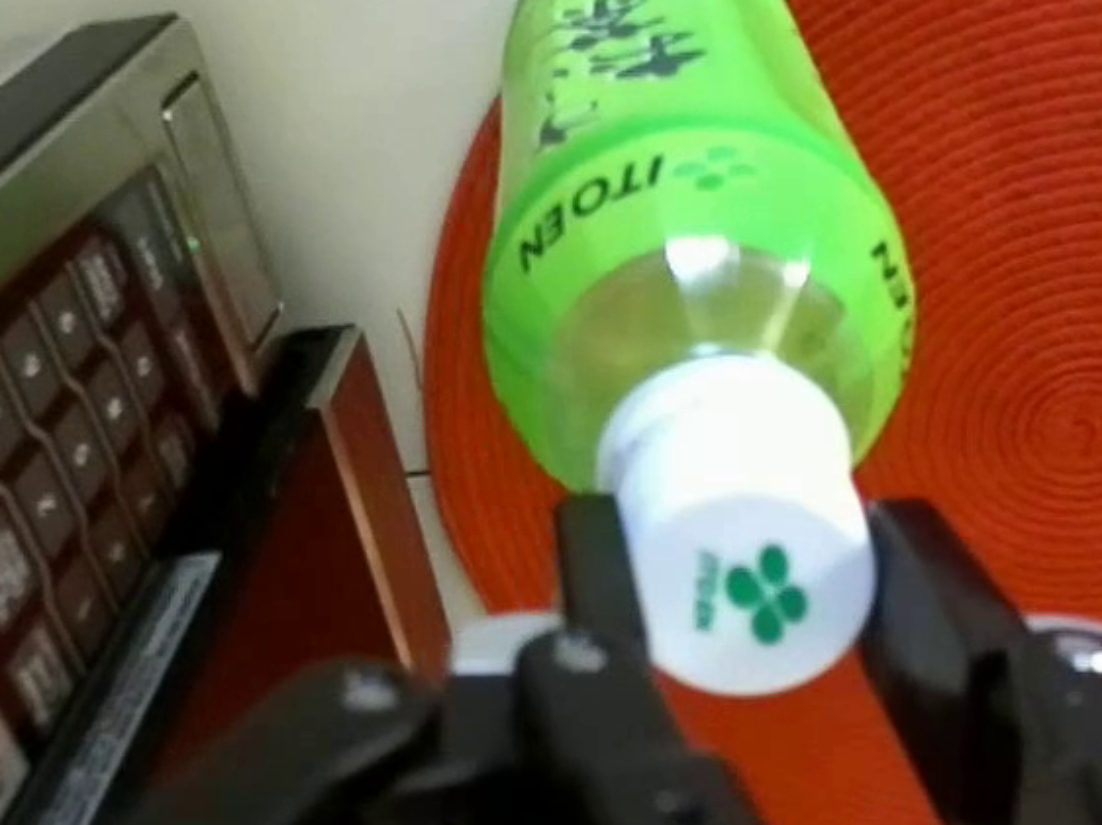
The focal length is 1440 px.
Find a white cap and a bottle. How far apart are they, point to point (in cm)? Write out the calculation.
White cap: pixel (728, 453), depth ≈ 16.3 cm
Bottle: pixel (693, 283), depth ≈ 18.6 cm
Difference in the image plane ≈ 2.2 cm
Depth difference = 18.6 - 16.3 = 2.3 cm
Total distance = √(difference in the image plane² + depth difference²) = √(2.2² + 2.3²) = 3.2 cm
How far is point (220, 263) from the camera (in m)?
0.351
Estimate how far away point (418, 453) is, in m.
0.427
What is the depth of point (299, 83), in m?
0.371
